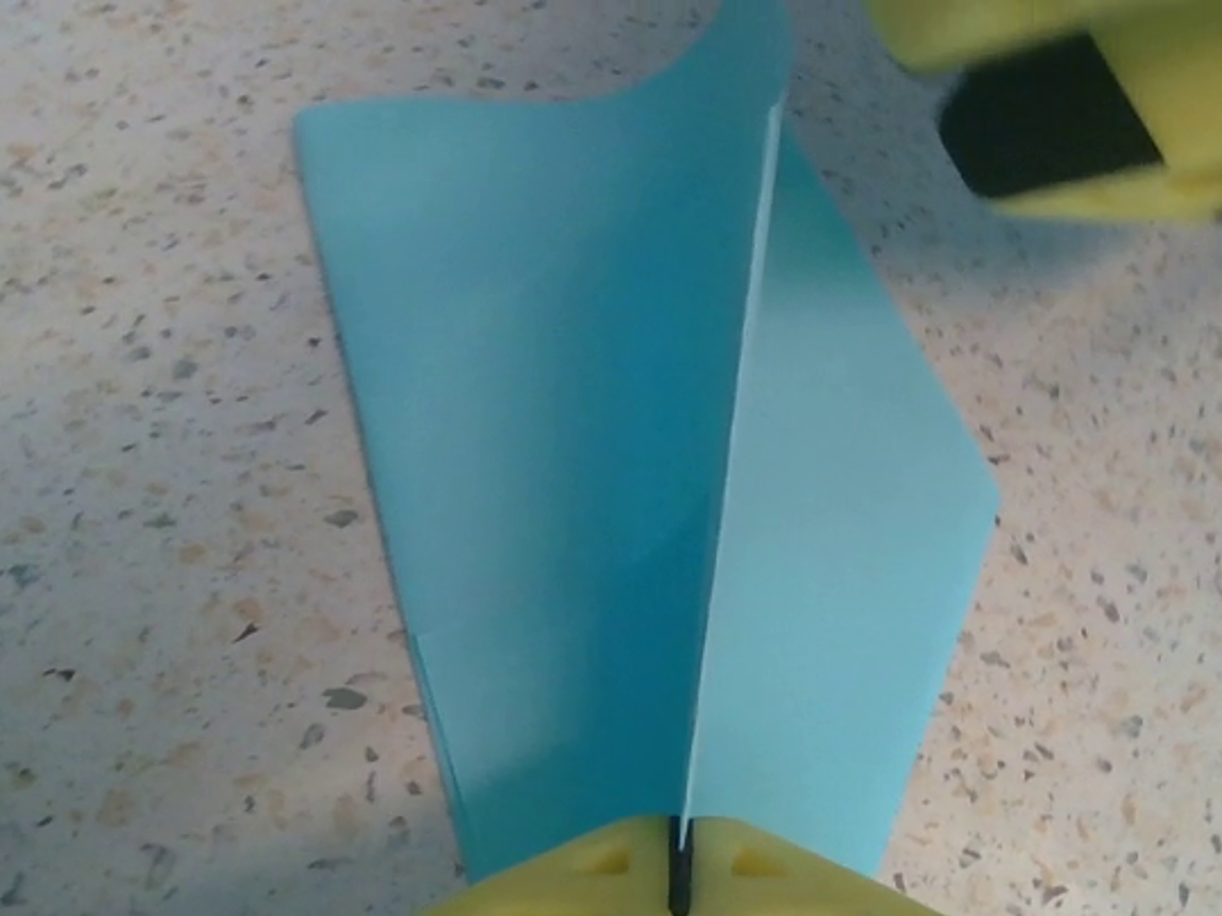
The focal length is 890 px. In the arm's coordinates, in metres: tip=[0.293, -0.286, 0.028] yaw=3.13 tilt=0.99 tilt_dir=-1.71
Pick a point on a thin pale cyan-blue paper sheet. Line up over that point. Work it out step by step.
Thin pale cyan-blue paper sheet: at (683, 488)
Going straight down, the gripper lands at: (655, 890)
Error right in the image ≈ 0.003 m
Error up in the image ≈ 0.058 m
Image right, in the arm's axes = (cos(yaw), sin(yaw)) = (cos(3.13), sin(3.13)) = (-1.000, 0.012)
Image up, in the arm's axes = (-sin(yaw), cos(yaw)) = (-0.012, -1.000)
Move = error right × image right + error up × image up = 0.003 × (-1.000, 0.012) + 0.058 × (-0.012, -1.000) = (-0.004, -0.058) m
Goal = tip + move = (0.293, -0.286) + (-0.004, -0.058) = (0.289, -0.344) m
Distance to move = √((-0.004)² + (-0.058)²) = 0.058 m
Already lined up (within 0.02 m)? 0.058 ≥ 0.02, so no
